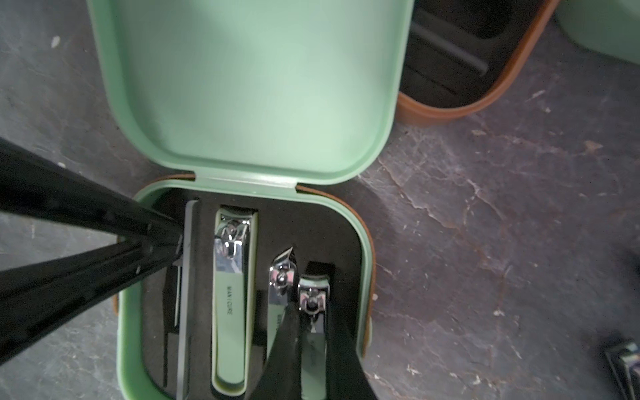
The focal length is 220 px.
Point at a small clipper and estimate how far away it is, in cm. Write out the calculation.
Location: (232, 239)
Edge pixels: (225, 382), (234, 211)
Size in pixels = √((234 − 225)² + (382 − 211)²) = 171 px
Physical size ≈ 7.7 cm
Distance = focal length × physical size / size in pixels = 220 × 7.7 / 171 = 9.9 cm
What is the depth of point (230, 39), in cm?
7.8
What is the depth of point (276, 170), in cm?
8.9
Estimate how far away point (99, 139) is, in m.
0.12
